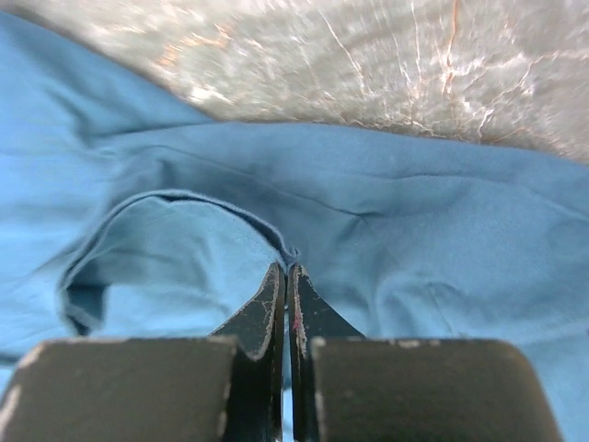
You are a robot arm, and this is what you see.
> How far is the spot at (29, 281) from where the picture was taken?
approximately 0.243m
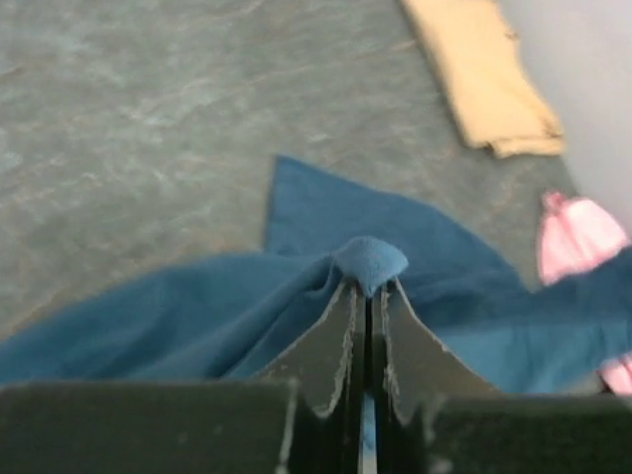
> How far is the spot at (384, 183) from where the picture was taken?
approximately 0.638m
